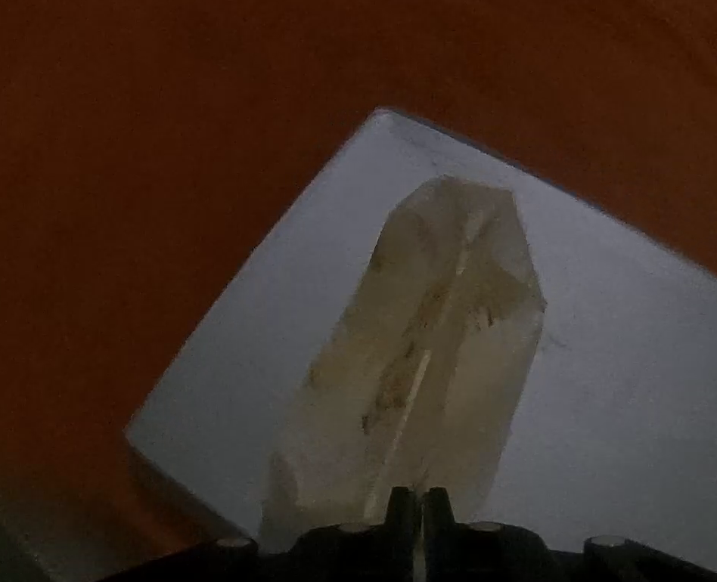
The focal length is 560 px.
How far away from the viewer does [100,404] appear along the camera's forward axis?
268 mm

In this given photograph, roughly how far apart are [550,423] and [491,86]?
0.26 metres

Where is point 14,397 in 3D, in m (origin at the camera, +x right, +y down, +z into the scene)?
(-0.193, 0.050, 0.267)

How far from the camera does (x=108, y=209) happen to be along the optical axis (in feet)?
1.06

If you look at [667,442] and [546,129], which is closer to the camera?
[667,442]

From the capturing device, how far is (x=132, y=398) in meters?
0.27

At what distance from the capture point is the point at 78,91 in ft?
1.20

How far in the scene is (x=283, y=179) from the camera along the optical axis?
0.34m

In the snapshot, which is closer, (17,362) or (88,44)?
(17,362)

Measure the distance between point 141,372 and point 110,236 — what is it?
9.0 cm

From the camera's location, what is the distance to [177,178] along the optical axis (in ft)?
1.09

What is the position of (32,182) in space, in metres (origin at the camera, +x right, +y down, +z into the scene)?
(-0.220, -0.081, 0.330)

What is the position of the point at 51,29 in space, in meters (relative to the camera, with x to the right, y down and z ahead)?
(-0.273, -0.238, 0.402)

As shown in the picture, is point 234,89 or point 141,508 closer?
point 141,508

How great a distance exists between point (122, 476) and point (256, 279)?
0.12 meters

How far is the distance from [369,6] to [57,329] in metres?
0.33

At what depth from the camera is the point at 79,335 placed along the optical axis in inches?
11.22

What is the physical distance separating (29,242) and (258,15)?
9.53 inches

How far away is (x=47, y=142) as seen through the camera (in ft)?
1.13

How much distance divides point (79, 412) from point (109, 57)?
0.28 m

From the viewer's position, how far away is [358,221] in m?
0.28
